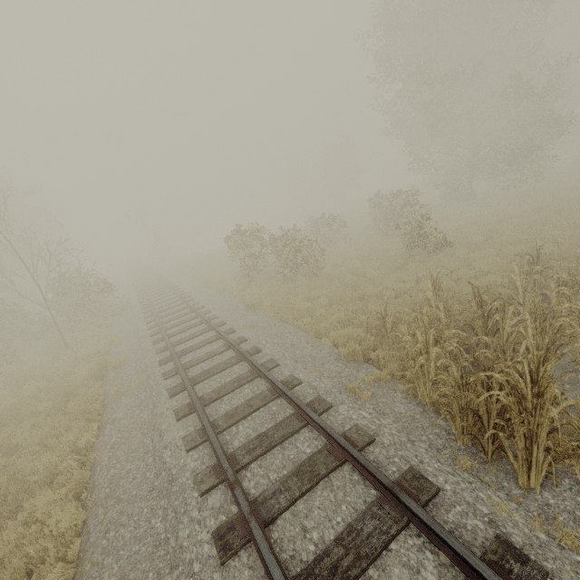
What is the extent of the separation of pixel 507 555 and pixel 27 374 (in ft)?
46.9

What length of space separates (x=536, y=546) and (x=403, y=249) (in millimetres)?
12577

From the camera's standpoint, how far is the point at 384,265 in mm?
13305

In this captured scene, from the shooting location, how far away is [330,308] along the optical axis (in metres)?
10.2

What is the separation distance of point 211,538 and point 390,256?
523 inches

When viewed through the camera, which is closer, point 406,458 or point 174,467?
point 406,458

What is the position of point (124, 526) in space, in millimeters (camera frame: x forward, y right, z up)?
(4266, -2433, -3472)

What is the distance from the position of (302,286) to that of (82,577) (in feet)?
35.3

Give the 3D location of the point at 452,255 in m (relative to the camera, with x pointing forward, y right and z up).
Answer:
(12.51, 7.02, 1.50)

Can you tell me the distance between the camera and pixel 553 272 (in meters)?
8.48

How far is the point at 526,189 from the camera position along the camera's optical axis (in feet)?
73.5

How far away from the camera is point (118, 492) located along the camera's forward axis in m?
4.87

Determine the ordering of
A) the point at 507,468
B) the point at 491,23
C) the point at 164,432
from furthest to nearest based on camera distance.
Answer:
the point at 491,23 > the point at 164,432 > the point at 507,468

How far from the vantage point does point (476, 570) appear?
260 centimetres

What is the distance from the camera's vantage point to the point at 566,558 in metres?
2.70

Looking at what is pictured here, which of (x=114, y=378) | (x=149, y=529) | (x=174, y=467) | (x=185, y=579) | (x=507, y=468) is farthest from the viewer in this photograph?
(x=114, y=378)

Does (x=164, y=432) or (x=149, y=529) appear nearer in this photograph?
(x=149, y=529)

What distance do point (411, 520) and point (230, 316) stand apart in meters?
9.14

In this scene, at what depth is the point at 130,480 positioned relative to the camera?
5.04 meters

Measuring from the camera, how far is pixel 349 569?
2.96 meters

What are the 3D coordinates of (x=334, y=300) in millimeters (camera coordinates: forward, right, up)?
(10359, 1602, -372)

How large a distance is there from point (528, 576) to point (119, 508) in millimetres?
5291
